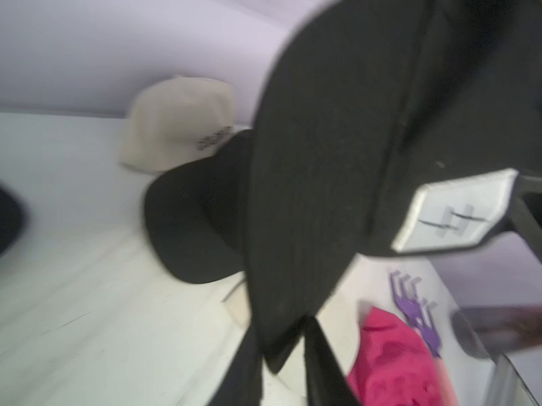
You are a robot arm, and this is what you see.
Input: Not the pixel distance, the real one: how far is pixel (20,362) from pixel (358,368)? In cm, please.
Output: About 39.0 cm, straight-line.
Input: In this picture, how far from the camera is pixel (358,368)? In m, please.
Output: It's 0.340 m away.
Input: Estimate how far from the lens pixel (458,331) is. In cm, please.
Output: It's 51.4 cm away.
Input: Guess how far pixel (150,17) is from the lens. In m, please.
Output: 0.318 m from the camera.
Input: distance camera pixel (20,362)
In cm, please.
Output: It's roughly 22.4 cm from the lens.
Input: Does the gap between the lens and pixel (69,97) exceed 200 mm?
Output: yes
